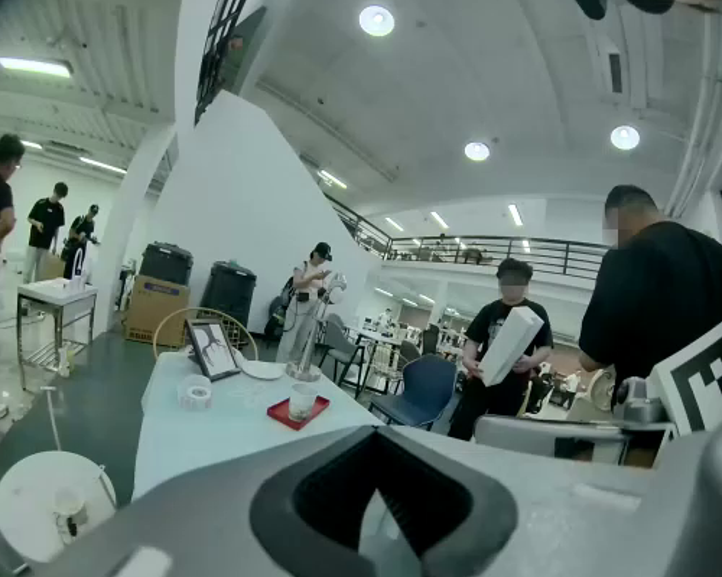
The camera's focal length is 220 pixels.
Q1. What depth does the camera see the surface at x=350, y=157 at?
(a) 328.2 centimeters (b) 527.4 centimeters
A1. b

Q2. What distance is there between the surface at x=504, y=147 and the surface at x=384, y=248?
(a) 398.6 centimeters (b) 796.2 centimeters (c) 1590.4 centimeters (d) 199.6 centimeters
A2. a

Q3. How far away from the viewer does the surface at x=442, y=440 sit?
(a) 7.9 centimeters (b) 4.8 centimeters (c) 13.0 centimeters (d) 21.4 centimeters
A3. a

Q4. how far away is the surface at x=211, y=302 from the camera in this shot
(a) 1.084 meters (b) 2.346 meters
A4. b

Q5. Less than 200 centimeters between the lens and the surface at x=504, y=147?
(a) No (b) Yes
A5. a

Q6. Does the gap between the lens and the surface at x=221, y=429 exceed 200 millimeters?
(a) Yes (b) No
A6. a

